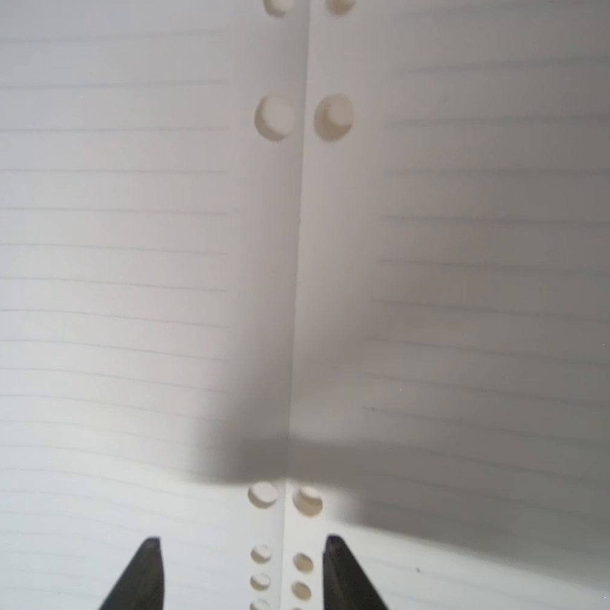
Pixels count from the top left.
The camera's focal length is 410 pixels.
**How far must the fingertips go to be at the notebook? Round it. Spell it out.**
Seven centimetres

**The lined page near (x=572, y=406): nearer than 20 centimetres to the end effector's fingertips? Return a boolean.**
True

